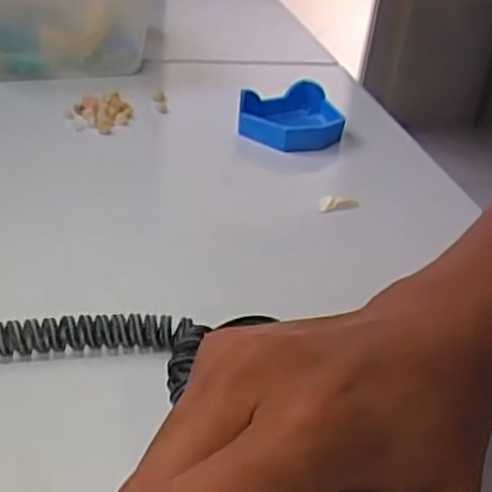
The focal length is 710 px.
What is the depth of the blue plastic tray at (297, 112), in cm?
55.2
